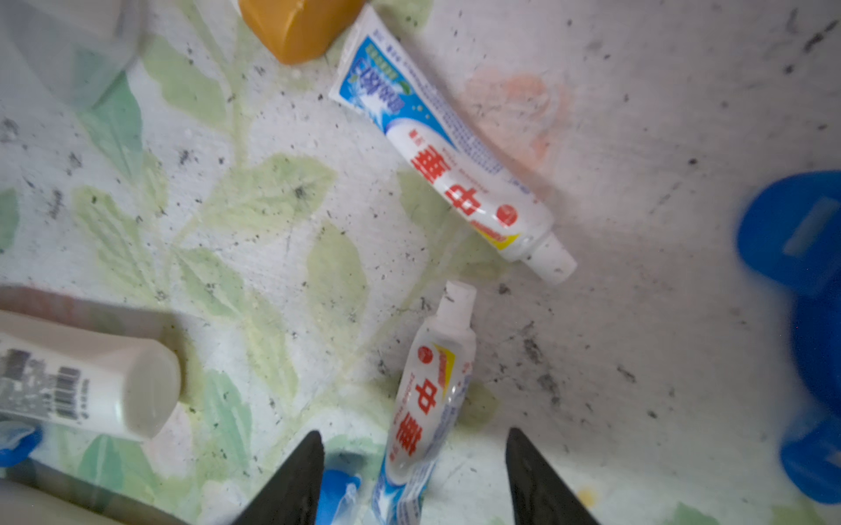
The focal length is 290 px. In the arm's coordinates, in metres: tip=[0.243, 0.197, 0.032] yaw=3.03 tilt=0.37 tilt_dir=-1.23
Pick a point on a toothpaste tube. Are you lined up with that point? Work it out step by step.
Toothpaste tube: at (432, 386)
Spot straight below the gripper: (418, 425)
Error right in the picture: about 0.005 m
Error up in the picture: about 0.013 m
Picture right, in the arm's axes = (cos(yaw), sin(yaw)) = (cos(3.03), sin(3.03)) = (-0.994, 0.111)
Picture up, in the arm's axes = (-sin(yaw), cos(yaw)) = (-0.111, -0.994)
Move = error right * picture right + error up * picture up = 0.005 * (-0.994, 0.111) + 0.013 * (-0.111, -0.994) = (-0.006, -0.012) m
Goal = tip + move = (0.243, 0.197) + (-0.006, -0.012) = (0.237, 0.185) m
Length of the move = sqrt((-0.006)^2 + (-0.012)^2) = 0.013 m
Lined up (within 0.02 m)? 0.013 < 0.02, so yes
